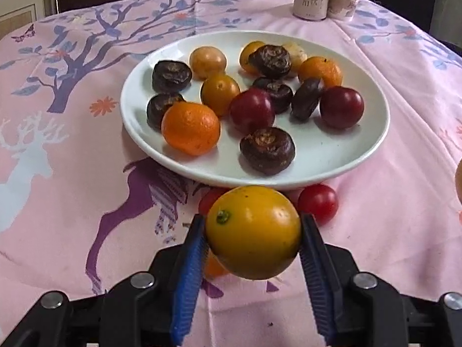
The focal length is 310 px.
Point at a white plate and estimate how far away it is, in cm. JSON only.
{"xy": [327, 153], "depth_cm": 25.8}
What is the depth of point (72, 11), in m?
0.555
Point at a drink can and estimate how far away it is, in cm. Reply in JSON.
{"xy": [310, 5], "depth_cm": 50.8}
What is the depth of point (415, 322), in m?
0.063
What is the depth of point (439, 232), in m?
0.204
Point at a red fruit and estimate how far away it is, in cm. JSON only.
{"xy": [341, 104], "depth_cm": 26.3}
